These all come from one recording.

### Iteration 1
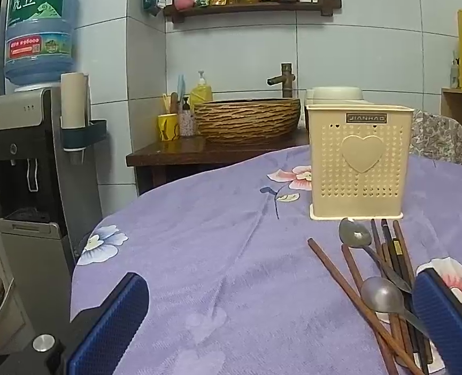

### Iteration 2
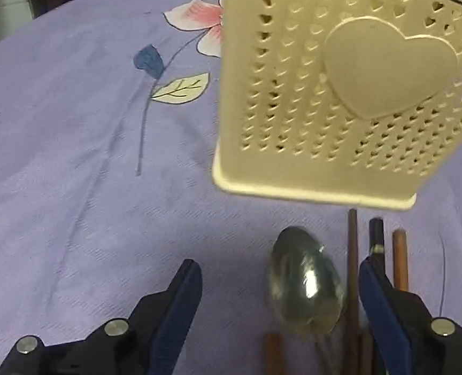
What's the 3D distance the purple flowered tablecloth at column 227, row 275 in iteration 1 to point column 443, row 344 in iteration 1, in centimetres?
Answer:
26.1cm
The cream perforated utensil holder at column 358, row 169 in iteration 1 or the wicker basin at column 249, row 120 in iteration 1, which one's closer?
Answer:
the cream perforated utensil holder
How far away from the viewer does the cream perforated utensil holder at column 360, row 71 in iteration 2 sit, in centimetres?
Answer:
11.4cm
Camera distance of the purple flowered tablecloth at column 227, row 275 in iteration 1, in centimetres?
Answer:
32.3cm
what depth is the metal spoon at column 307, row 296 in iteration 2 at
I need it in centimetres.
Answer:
14.2cm
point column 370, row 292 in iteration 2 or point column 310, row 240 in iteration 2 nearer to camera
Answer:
point column 370, row 292 in iteration 2
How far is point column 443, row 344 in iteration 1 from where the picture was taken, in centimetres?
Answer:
7.3cm
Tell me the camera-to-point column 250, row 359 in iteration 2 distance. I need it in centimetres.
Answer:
13.8cm
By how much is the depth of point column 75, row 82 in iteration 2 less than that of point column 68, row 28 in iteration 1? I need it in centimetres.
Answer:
69.4cm
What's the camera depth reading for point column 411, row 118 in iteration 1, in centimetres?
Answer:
36.8cm
